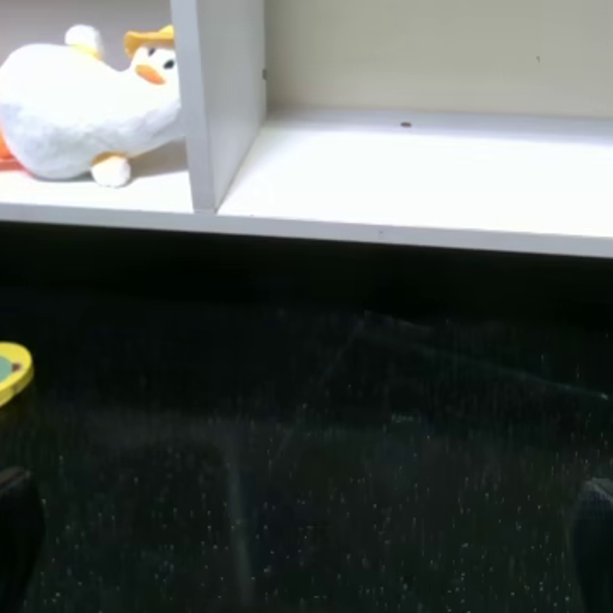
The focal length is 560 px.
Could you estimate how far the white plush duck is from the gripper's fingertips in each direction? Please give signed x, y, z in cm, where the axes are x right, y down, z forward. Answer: (-12.1, -13.9, 20.8)
